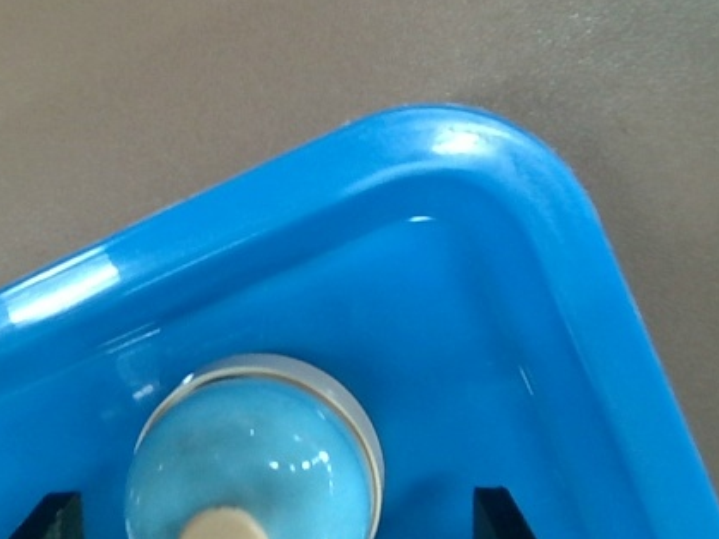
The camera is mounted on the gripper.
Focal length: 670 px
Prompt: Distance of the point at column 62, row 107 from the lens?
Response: Looks like 17.2 centimeters.

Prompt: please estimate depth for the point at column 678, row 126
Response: I'd say 16.6 centimeters.

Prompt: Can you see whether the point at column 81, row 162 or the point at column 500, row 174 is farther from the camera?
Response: The point at column 81, row 162, it's more distant.

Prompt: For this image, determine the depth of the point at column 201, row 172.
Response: About 17.2 centimeters from the camera.

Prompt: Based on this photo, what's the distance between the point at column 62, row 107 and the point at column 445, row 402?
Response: Around 12.7 centimeters, point to point.

